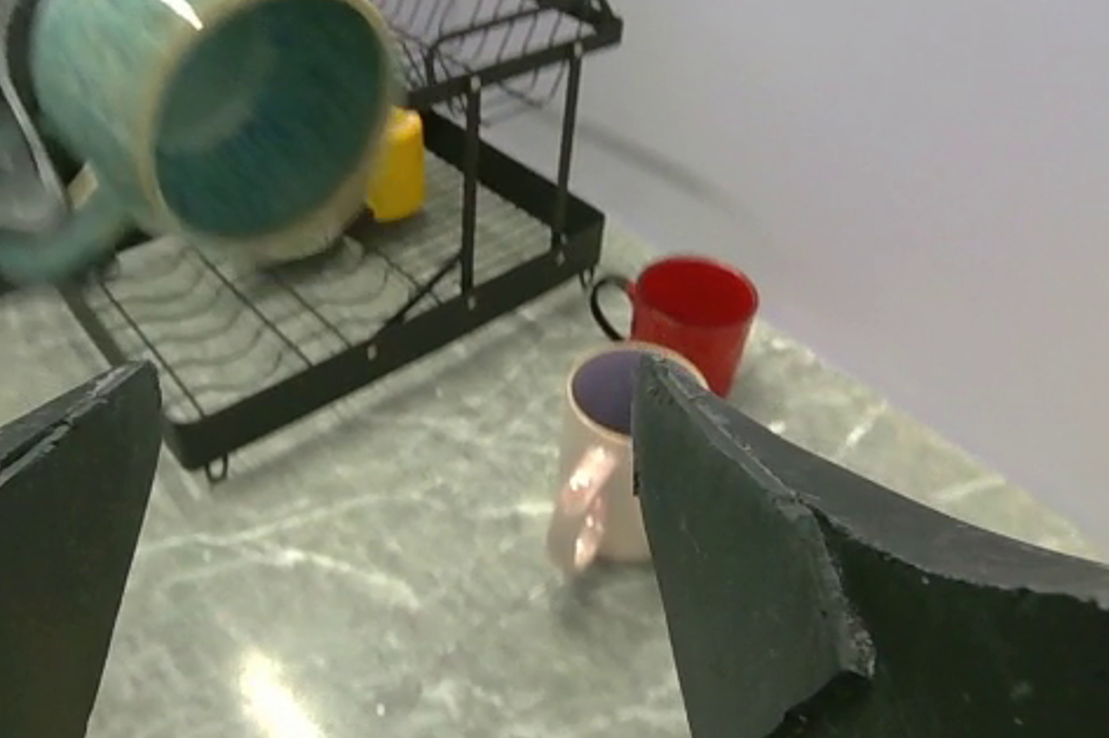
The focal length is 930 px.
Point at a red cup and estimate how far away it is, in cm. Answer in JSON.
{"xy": [695, 308], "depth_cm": 71.8}
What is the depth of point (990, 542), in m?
0.078
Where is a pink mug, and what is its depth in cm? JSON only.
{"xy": [596, 509], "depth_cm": 54.2}
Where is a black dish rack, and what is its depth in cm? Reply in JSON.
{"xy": [252, 350], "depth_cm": 75.0}
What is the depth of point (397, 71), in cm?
29.3
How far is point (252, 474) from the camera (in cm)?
66.0
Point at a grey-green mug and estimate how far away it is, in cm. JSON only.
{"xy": [214, 64], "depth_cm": 29.8}
